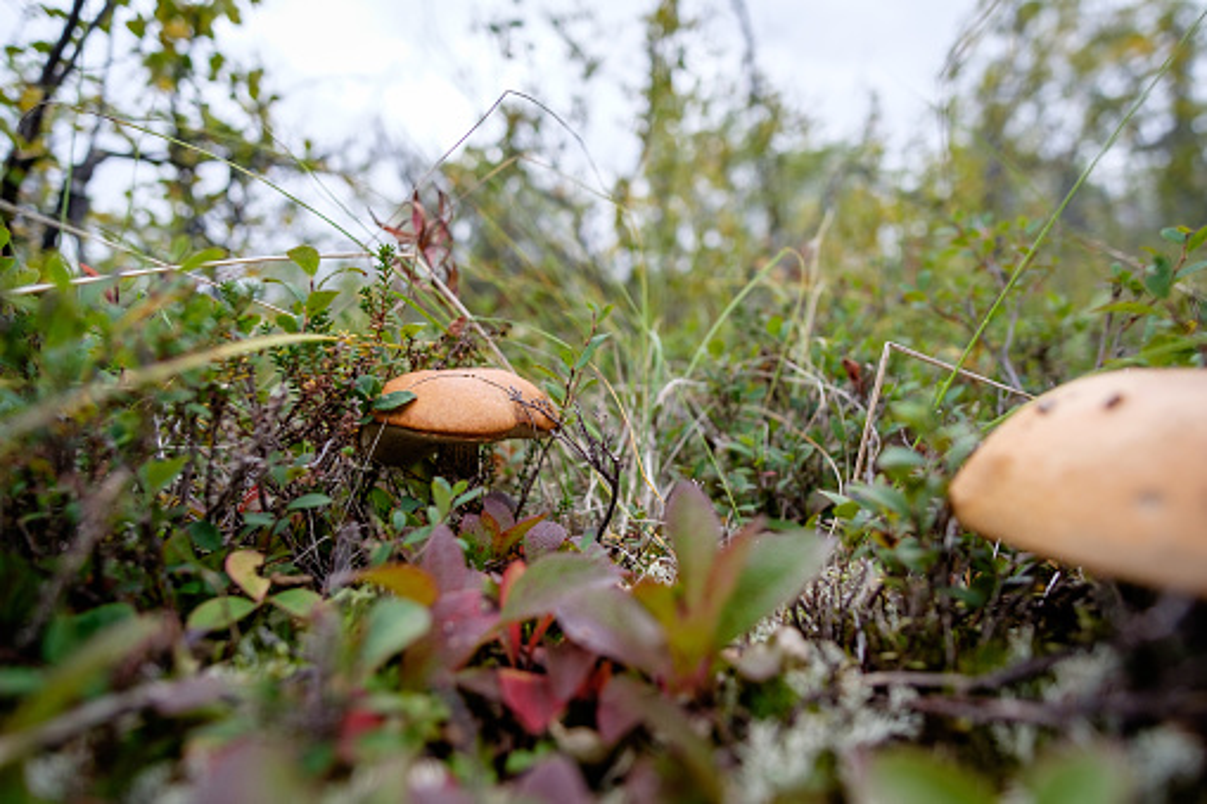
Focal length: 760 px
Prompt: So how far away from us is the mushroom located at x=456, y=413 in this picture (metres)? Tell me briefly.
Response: 0.295 meters.

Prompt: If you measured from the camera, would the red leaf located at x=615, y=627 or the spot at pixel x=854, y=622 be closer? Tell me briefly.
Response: It's the red leaf located at x=615, y=627.

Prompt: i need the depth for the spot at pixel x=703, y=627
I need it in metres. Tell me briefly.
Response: Maybe 0.191 meters.

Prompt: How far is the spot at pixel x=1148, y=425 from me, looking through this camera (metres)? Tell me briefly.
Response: That's 0.173 meters.

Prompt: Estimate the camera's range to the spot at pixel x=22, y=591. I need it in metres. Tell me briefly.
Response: I'd say 0.195 meters.

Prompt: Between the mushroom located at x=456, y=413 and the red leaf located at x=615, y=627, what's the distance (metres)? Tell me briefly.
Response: The distance is about 0.128 meters.

